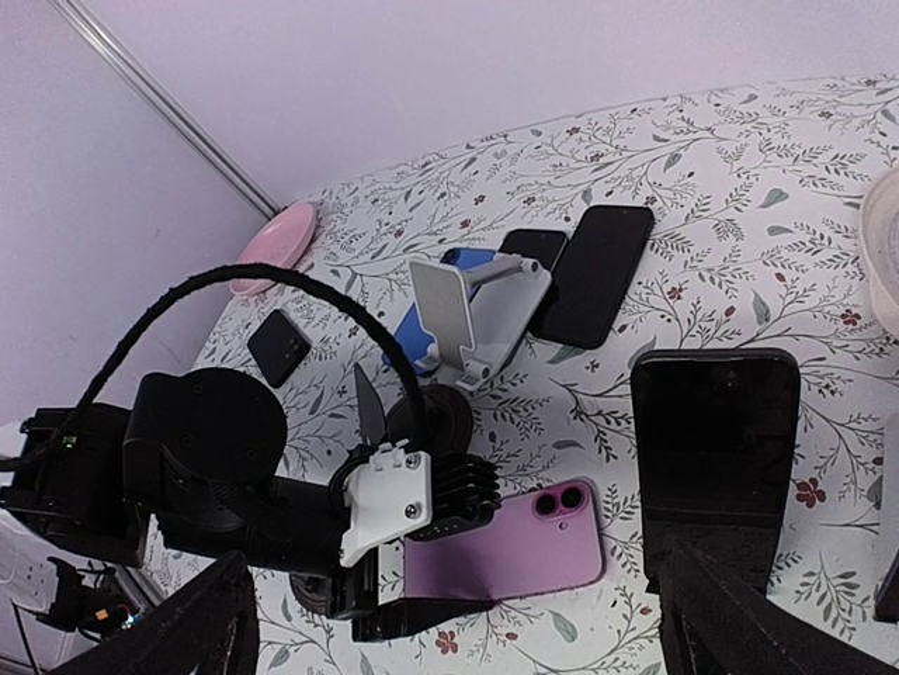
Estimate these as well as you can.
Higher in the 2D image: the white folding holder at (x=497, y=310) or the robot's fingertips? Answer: The white folding holder at (x=497, y=310).
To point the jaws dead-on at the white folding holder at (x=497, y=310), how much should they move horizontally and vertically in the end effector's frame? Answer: 40 mm right; 67 mm down.
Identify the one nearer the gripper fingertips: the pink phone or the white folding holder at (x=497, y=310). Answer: The pink phone.
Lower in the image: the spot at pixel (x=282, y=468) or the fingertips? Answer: The fingertips.
